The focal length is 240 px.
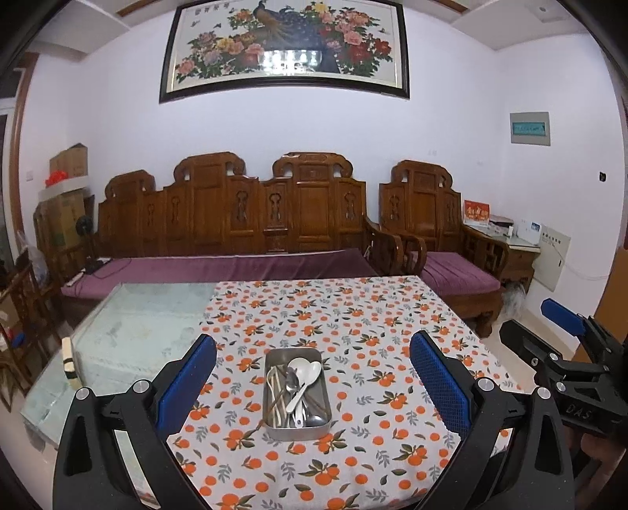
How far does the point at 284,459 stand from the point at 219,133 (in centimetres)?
170.9

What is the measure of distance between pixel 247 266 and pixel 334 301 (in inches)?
27.45

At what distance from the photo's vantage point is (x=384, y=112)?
138.8 cm

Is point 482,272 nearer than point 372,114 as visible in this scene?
Yes

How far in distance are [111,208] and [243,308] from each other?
1.605m

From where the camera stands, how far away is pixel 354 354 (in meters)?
0.577

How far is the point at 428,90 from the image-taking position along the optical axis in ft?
4.317

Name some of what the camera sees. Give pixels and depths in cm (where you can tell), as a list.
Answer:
- rectangular metal tray [296,430]: 33.7 cm
- small block [70,363]
- white spoon [301,373]
- carved wooden sofa [243,224]: 150.0 cm
- table [353,314]: 74.1 cm

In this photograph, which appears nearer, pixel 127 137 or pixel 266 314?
pixel 266 314

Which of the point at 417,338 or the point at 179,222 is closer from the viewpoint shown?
the point at 417,338

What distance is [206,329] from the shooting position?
0.642 meters

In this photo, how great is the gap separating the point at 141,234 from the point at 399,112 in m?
2.060

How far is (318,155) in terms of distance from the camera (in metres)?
1.456

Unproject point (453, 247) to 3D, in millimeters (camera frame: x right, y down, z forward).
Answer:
(1076, -148, 1633)

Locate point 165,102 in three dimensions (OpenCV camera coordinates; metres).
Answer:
(-1.076, -1.190, 1.192)

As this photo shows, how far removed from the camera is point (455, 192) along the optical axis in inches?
62.10

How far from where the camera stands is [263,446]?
0.340m

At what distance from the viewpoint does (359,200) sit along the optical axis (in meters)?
1.545
